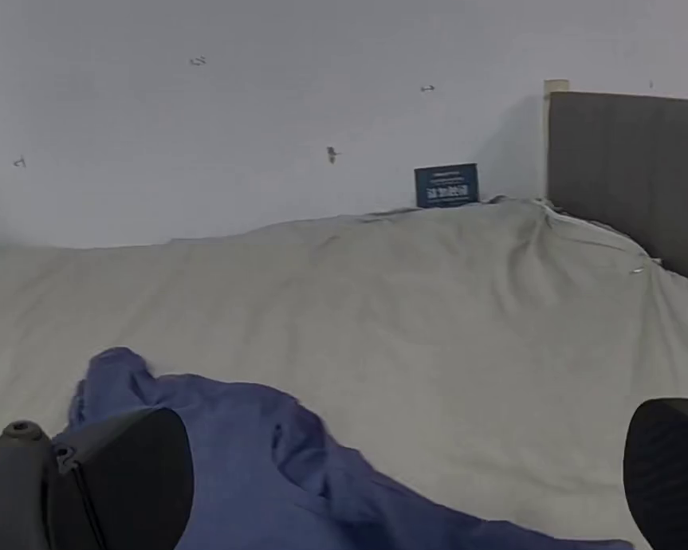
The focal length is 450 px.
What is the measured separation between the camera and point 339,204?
4.028ft

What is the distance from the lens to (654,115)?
60.7 centimetres

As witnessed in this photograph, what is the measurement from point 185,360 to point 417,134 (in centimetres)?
84.3

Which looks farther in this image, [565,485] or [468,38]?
[468,38]

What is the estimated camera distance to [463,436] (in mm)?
443

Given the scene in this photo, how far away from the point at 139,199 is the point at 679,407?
1.330m

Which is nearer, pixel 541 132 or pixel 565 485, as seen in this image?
pixel 565 485

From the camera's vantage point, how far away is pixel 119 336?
27.31 inches

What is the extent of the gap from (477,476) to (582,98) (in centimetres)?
84.3

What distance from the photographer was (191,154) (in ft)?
3.825

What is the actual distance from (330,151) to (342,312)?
0.600 m

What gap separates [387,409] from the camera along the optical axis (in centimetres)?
49.9

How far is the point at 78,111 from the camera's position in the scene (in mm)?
1112

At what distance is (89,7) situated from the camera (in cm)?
99.8

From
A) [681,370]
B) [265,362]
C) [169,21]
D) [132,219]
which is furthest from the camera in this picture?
[132,219]

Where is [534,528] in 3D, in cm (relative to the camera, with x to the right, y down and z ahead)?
(14.8, 22.1, 32.6)

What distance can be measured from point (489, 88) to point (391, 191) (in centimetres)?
39.6

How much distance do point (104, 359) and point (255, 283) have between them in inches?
12.76

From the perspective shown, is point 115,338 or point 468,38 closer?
point 115,338

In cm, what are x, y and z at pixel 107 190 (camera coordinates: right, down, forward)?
(-69.2, -21.4, 120.0)

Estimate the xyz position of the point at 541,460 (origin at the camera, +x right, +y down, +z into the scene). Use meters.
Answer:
(0.181, 0.186, 0.390)

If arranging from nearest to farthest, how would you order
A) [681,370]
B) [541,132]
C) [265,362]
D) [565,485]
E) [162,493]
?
[162,493] → [565,485] → [681,370] → [265,362] → [541,132]

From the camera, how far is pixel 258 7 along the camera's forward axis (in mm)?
1022
